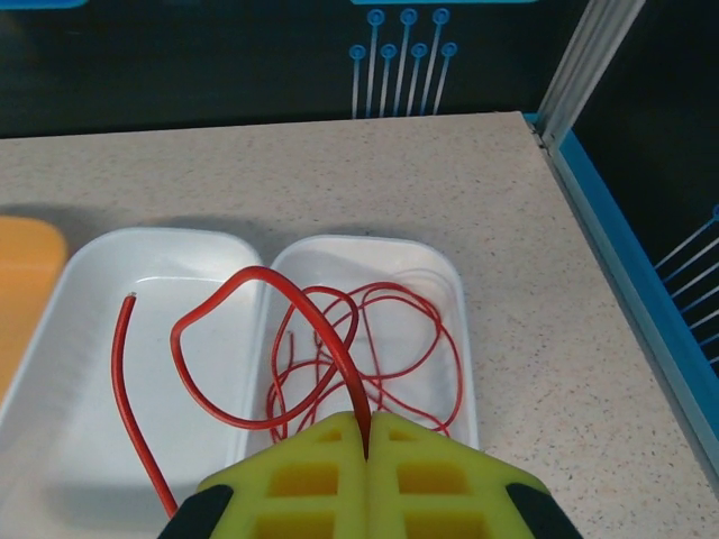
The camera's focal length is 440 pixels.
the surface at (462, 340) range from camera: 0.34m.
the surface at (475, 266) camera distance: 0.46m.
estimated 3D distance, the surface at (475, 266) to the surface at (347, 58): 0.28m.
